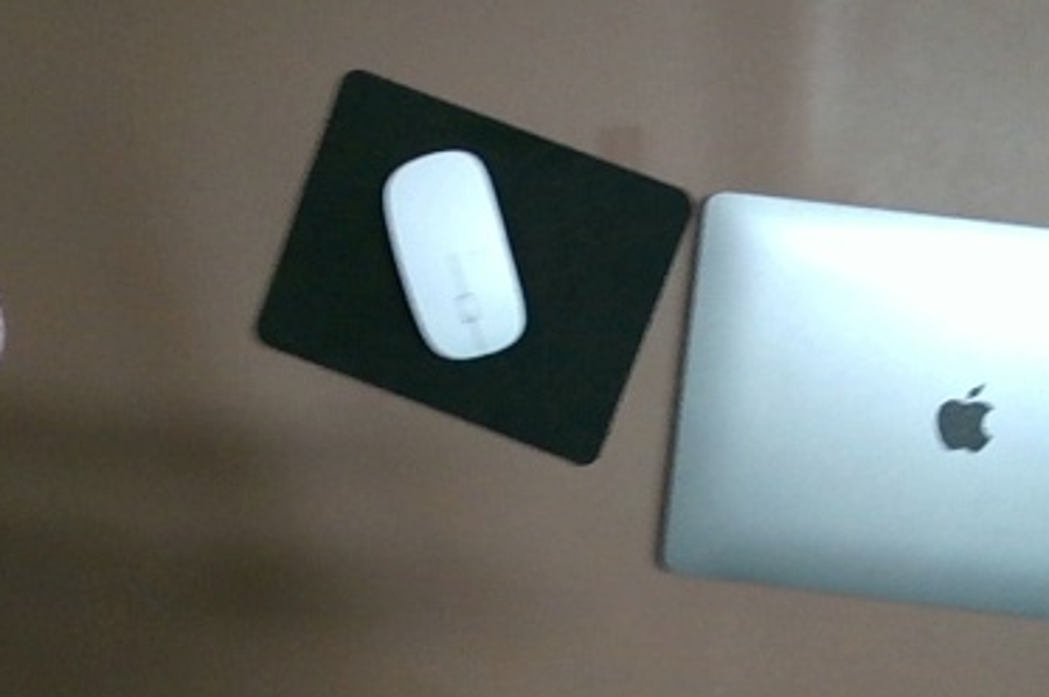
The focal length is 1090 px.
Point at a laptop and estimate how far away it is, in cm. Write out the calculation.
Pixel: (946, 411)
Edge pixels: (941, 606), (988, 224)
Size in pixels = sqrt((988 - 941)**2 + (606 - 224)**2) = 385 px
Physical size ~ 20.9 cm
Depth = focal length * physical size / size in pixels = 1090 * 20.9 / 385 = 59.2 cm
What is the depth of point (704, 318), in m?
0.592
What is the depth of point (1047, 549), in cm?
59.3
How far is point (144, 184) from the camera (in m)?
0.608
